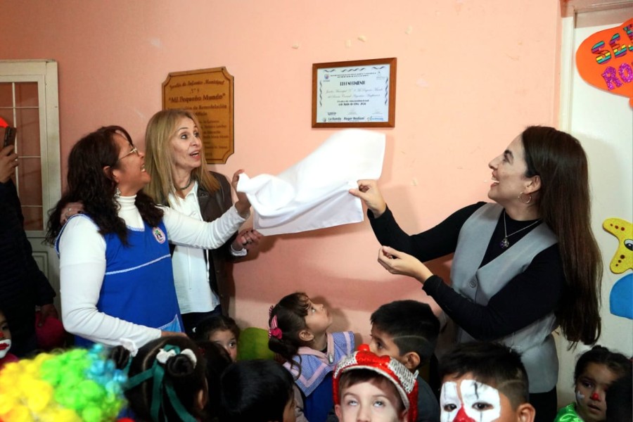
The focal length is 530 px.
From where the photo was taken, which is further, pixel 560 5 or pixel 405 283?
pixel 405 283

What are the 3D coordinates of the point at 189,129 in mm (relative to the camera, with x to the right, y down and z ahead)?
(-576, -369, 2408)

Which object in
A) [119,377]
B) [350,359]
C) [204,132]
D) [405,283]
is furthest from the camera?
[204,132]

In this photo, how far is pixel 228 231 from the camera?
2209 mm

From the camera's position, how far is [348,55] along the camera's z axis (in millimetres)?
2430

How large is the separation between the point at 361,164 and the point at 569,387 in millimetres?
1335

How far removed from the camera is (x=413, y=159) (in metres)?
2.33

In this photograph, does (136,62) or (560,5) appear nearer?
(560,5)

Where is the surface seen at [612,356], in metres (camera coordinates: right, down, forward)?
(0.99, 0.49, 1.78)

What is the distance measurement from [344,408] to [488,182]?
3.74ft

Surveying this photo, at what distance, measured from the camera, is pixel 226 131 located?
2768mm

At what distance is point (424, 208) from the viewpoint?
2318mm

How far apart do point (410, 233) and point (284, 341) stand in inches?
28.6

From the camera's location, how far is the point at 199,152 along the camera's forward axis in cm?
240

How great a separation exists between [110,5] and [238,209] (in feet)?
5.65

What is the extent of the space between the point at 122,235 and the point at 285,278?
1.06m

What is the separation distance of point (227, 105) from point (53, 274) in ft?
5.25

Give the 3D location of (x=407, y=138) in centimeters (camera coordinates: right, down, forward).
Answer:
(40, -32, 233)

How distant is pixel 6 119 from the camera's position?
134 inches

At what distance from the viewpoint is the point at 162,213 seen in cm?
210

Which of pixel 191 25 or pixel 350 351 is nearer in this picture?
pixel 350 351

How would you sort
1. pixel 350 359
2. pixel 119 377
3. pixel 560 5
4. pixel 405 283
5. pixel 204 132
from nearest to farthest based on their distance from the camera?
pixel 119 377 < pixel 350 359 < pixel 560 5 < pixel 405 283 < pixel 204 132

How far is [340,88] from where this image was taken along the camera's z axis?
2449mm
